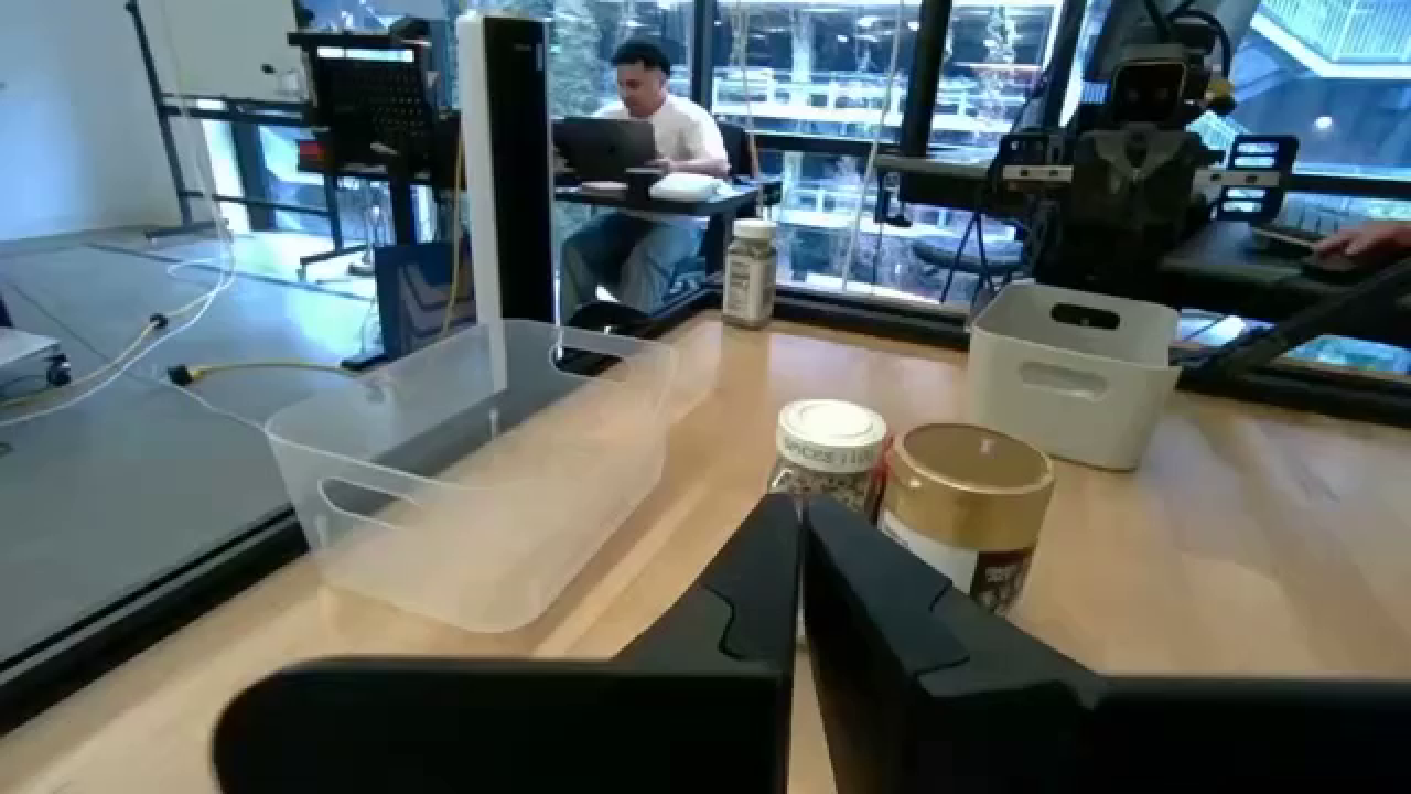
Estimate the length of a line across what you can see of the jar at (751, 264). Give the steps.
Physical size ≈ 10.7 cm
Endpoints: (746, 325), (755, 219)
Apparent size = √((755 - 746)² + (325 - 219)²) = 106 px
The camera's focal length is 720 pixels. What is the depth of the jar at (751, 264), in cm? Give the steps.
Distance from the camera = focal length · physical size / apparent size = 720 · 10.7 / 106 = 72.7 cm
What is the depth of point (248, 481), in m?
2.087
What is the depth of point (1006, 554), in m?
0.235
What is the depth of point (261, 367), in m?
2.863
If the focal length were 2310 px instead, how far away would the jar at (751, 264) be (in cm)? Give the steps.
Distance from the camera = focal length · physical size / apparent size = 2310 · 10.7 / 106 = 233.2 cm
